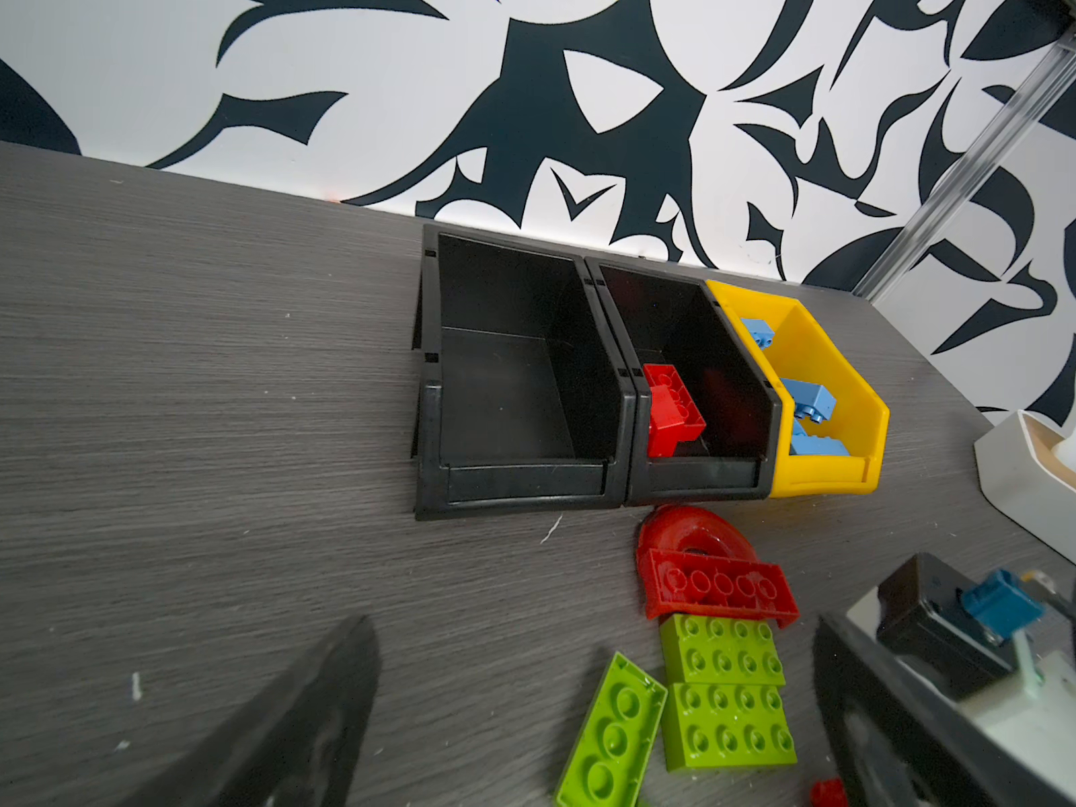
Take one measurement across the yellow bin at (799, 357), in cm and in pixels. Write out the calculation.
Real size ≈ 18.5 cm
Opposite edges: (783, 296), (841, 492)
Size in the image = √((841 - 783)² + (492 - 296)²) = 204 px
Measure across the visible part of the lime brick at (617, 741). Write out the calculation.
Real size ≈ 3.4 cm
Opposite edges: (582, 727), (649, 755)
Size in the image = √((649 - 582)² + (755 - 727)²) = 73 px
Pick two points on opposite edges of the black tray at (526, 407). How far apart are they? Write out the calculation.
Real size ≈ 12.1 cm
Opposite edges: (422, 371), (628, 371)
Size in the image = 628 - 422 = 206 px
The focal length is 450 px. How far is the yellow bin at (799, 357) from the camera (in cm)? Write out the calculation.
Depth = focal length × real size / size in the image = 450 × 18.5 / 204 = 40.8 cm
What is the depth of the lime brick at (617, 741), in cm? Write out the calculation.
Depth = focal length × real size / size in the image = 450 × 3.4 / 73 = 21.0 cm
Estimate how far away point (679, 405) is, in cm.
36.4
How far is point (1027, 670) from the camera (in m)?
0.14
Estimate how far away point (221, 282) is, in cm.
32.0
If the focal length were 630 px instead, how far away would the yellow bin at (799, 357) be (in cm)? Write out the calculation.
Depth = focal length × real size / size in the image = 630 × 18.5 / 204 = 57.1 cm
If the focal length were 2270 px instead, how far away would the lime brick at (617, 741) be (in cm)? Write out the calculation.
Depth = focal length × real size / size in the image = 2270 × 3.4 / 73 = 105.7 cm
